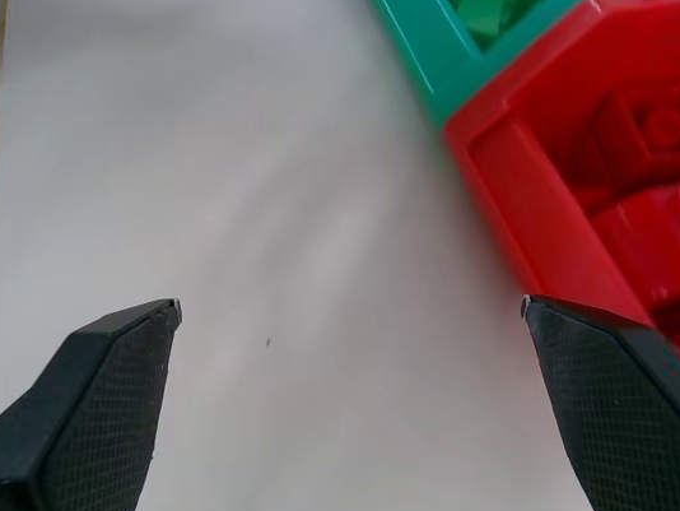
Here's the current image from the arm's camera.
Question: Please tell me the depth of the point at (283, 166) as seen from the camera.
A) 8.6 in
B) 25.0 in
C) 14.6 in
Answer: A

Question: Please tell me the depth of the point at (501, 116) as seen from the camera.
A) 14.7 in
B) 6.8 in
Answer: B

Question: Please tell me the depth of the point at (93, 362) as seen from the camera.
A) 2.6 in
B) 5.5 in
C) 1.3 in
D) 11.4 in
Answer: A

